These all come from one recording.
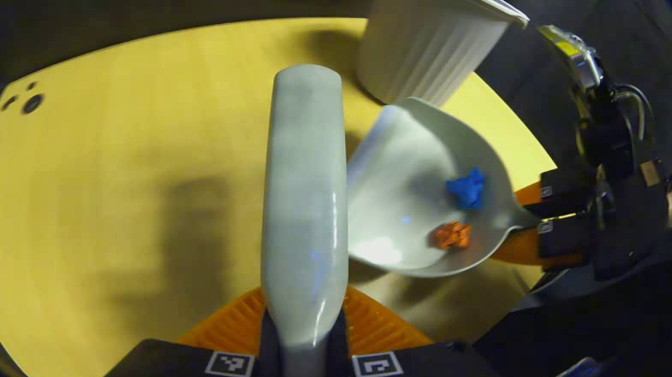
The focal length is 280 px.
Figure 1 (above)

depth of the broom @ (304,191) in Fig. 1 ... 0.117 metres
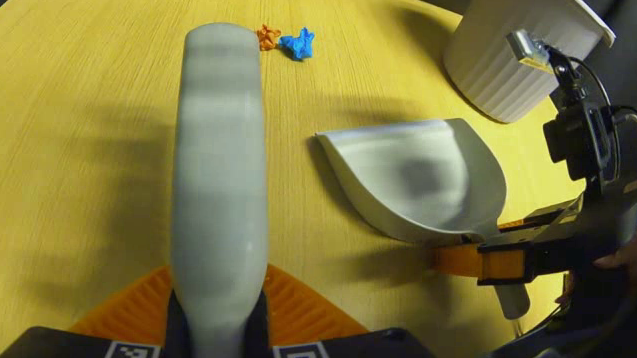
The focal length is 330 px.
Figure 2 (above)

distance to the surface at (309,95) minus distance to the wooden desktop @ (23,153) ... 0.153 metres
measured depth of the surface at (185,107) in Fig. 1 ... 0.259 metres
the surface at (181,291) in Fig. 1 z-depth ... 0.182 metres
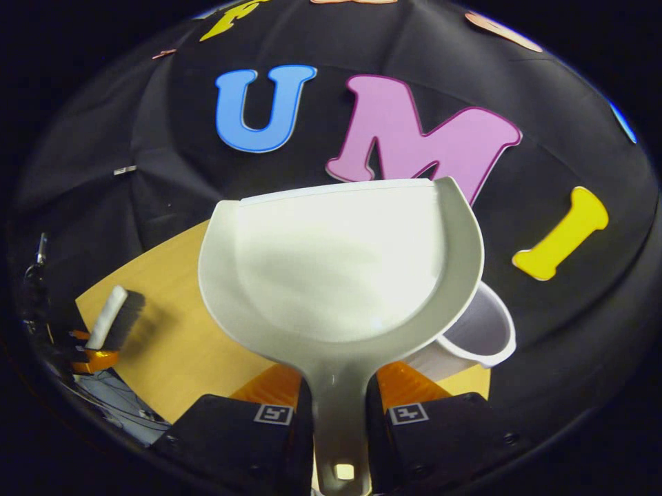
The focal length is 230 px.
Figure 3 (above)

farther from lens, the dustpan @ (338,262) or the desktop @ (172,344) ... the desktop
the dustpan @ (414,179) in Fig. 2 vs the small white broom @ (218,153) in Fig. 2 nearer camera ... the small white broom
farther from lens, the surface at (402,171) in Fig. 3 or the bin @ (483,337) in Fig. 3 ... the surface at (402,171) in Fig. 3
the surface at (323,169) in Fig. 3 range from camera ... 0.517 metres
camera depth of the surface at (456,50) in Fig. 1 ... 0.246 metres
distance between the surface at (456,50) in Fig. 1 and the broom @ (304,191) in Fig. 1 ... 0.262 metres
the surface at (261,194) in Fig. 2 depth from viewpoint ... 0.122 metres
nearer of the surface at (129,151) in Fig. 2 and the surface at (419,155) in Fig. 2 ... the surface at (129,151) in Fig. 2
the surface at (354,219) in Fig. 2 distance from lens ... 0.294 metres
